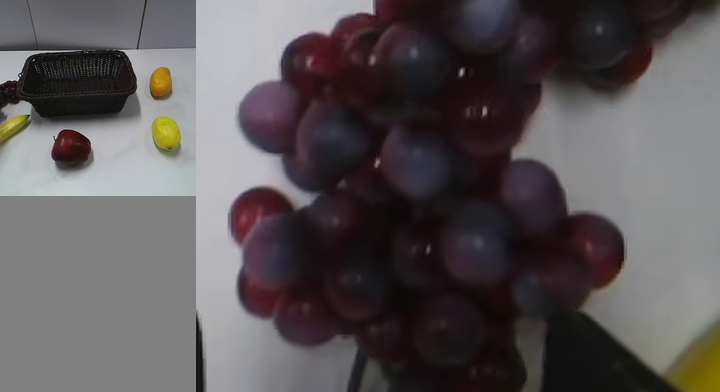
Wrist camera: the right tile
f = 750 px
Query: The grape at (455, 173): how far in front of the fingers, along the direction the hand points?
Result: around 6.0 cm
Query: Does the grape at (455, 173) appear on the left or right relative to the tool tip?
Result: right
